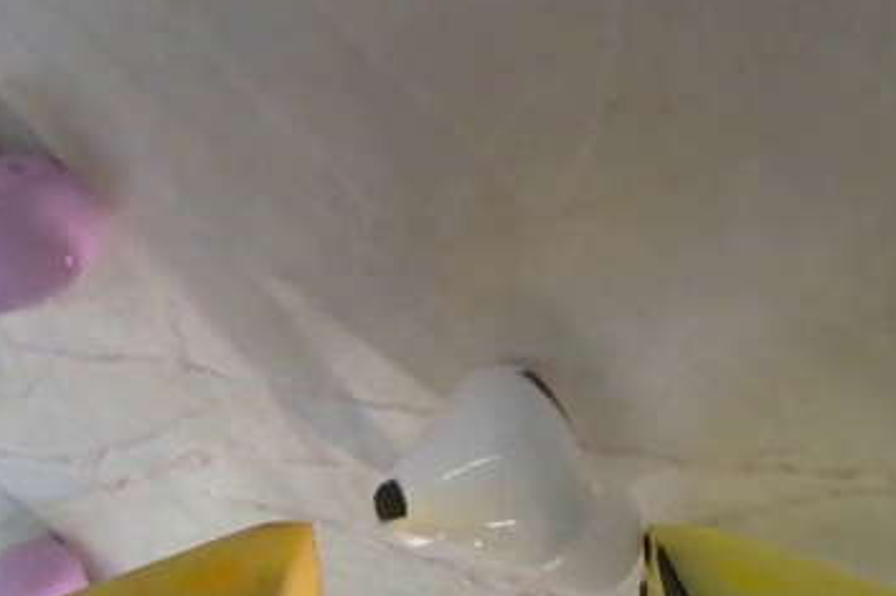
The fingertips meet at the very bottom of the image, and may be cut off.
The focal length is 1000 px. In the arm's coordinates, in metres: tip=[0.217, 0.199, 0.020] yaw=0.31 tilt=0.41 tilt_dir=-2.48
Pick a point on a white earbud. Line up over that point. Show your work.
White earbud: at (488, 467)
Going straight down, the gripper lands at: (483, 564)
Offset right in the image ≈ -0.001 m
Offset up in the image ≈ 0.011 m
Image right, in the arm's axes = (cos(yaw), sin(yaw)) = (cos(0.31), sin(0.31)) = (0.952, 0.305)
Image up, in the arm's axes = (-sin(yaw), cos(yaw)) = (-0.305, 0.952)
Move = offset right · image right + offset up · image up = -0.001 · (0.952, 0.305) + 0.011 · (-0.305, 0.952) = (-0.004, 0.010) m
Goal = tip + move = (0.217, 0.199) + (-0.004, 0.010) = (0.213, 0.209) m
Length of the move = √((-0.004)² + 0.010²) = 0.011 m
Lined up already (within 0.02 m)? 0.011 < 0.02, so yes
